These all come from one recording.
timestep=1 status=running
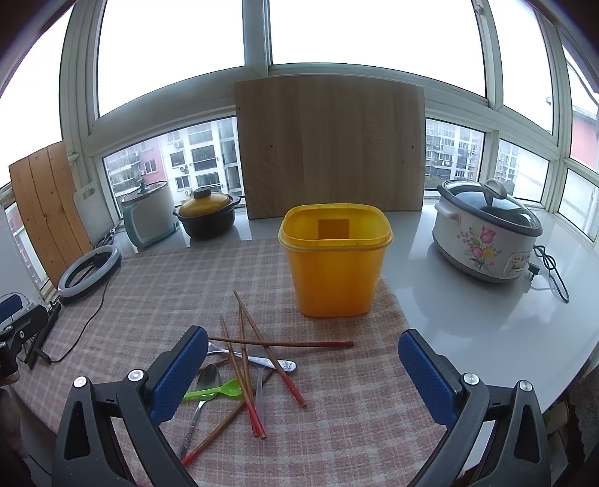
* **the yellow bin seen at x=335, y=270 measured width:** 121 mm
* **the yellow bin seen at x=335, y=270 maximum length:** 173 mm
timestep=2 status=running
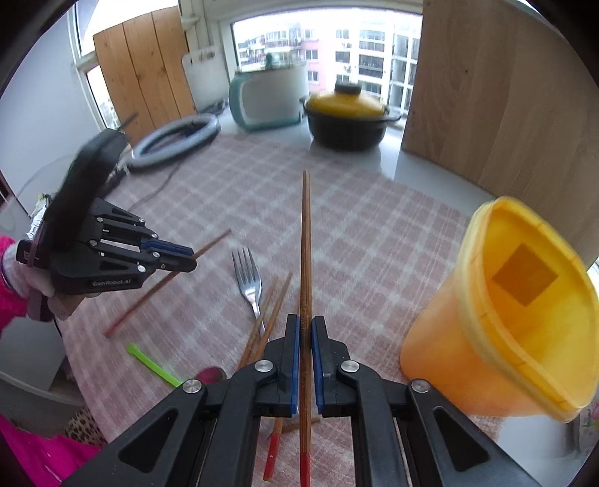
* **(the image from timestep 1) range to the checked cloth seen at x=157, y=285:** 427 mm
